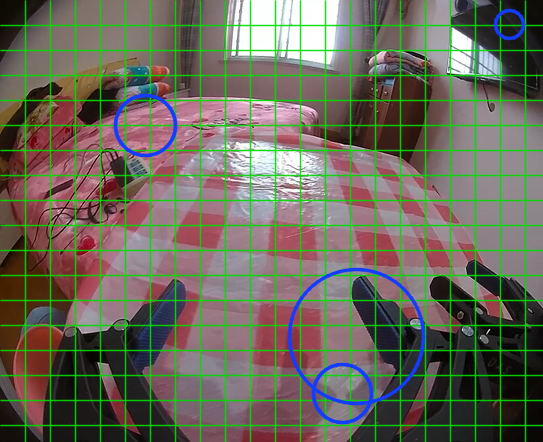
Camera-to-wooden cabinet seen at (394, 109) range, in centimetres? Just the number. 110.5
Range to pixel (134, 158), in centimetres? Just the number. 53.4
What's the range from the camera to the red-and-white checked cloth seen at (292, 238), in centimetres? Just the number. 23.8
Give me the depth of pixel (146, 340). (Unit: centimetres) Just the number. 6.3
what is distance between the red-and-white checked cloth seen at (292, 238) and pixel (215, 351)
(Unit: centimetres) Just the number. 14.7
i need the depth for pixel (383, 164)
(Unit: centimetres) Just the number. 43.0
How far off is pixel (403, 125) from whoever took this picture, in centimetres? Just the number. 114.8
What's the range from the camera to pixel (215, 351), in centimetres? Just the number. 13.8
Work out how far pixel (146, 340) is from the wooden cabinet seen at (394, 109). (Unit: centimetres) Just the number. 162.9
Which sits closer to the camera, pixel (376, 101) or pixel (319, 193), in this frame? pixel (319, 193)
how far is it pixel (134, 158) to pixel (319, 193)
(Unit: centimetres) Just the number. 56.7
